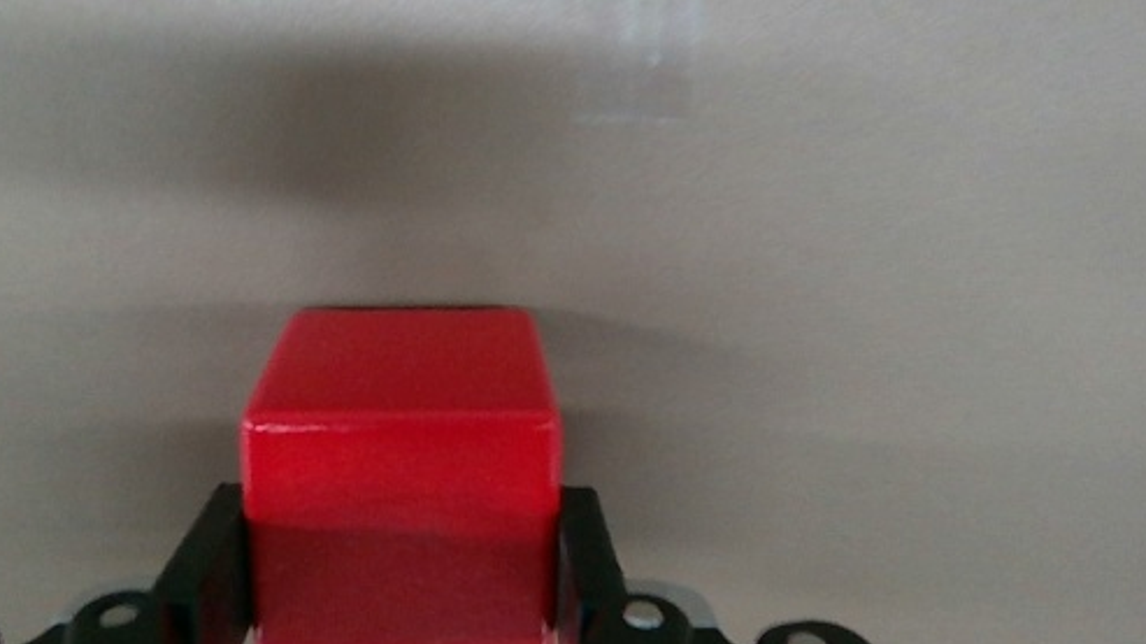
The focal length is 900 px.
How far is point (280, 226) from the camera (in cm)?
18.3
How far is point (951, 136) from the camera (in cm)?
18.4
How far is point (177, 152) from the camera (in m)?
0.179
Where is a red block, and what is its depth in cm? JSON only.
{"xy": [400, 440], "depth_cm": 14.3}
